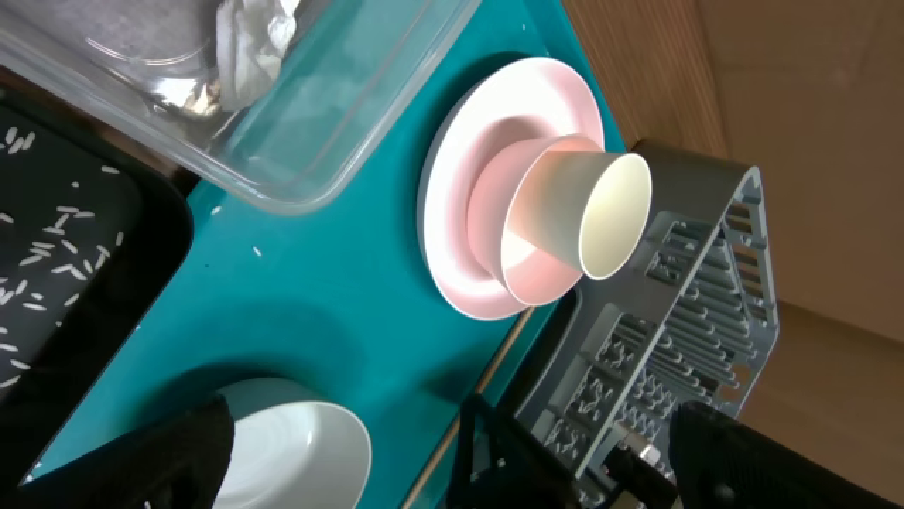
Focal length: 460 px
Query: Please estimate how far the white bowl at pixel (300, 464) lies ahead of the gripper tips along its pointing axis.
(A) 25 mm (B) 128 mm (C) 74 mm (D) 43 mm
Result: (B)
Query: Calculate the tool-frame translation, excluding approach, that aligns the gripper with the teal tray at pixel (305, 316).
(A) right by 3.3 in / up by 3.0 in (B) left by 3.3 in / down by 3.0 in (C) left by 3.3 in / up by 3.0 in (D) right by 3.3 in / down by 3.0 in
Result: (B)
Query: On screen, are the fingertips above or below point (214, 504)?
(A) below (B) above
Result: (B)
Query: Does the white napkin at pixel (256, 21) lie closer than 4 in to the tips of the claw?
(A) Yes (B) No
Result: (B)
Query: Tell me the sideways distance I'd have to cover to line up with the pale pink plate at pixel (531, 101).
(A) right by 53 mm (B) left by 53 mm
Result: (A)
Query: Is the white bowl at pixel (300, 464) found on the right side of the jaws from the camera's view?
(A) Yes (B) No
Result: (B)
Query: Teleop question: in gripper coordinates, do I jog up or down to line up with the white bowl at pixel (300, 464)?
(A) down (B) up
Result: (A)
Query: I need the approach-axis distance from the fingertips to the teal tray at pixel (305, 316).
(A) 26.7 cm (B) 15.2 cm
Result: (B)
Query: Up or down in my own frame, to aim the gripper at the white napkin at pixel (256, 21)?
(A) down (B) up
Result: (B)
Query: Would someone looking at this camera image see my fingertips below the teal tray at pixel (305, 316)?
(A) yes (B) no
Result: (A)
